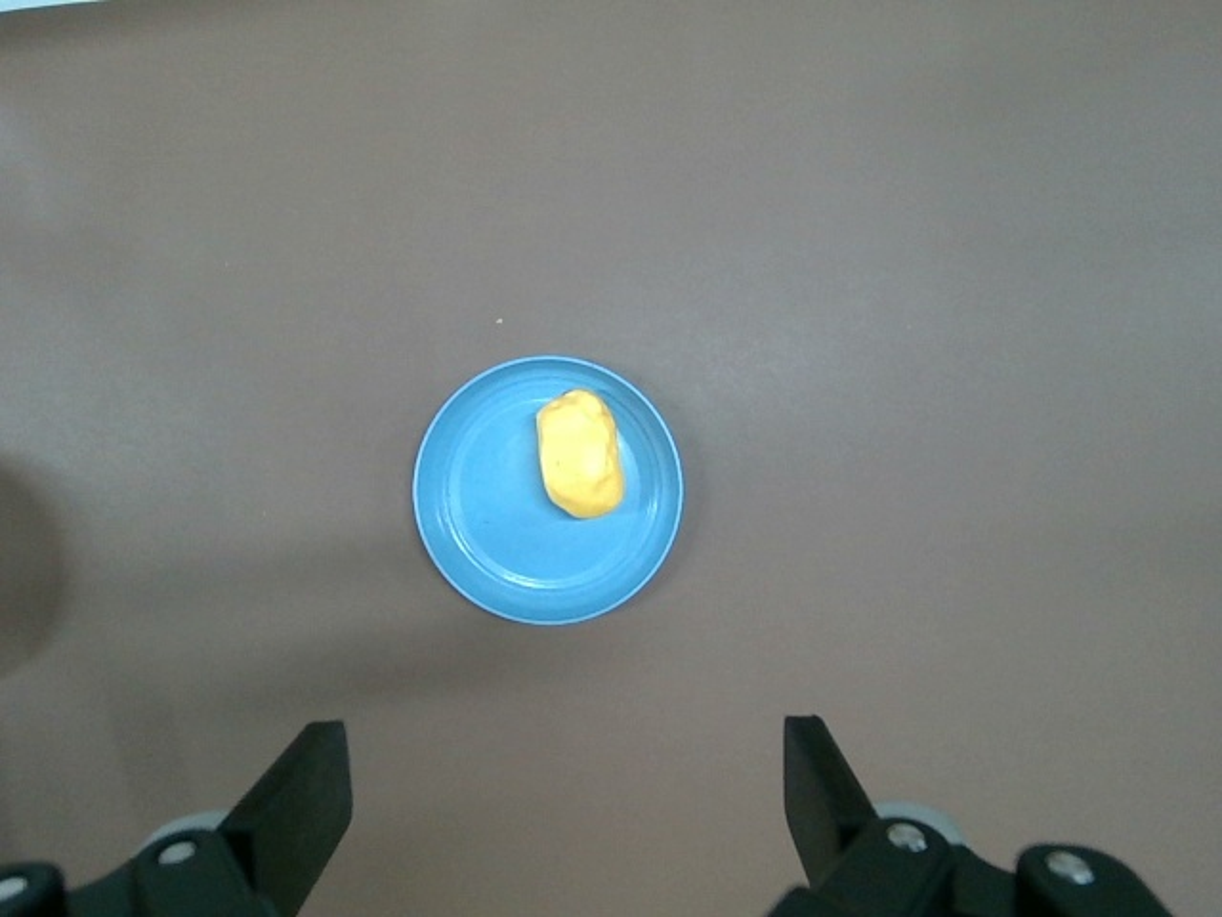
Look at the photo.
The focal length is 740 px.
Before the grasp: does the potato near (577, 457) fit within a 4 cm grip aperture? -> Nope.
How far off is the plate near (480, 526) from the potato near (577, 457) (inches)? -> Around 4.0 in.
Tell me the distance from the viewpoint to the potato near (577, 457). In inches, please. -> It's about 20.1 in away.
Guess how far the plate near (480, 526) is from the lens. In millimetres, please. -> Roughly 557 mm.
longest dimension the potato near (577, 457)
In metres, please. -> It measures roughly 0.092 m.
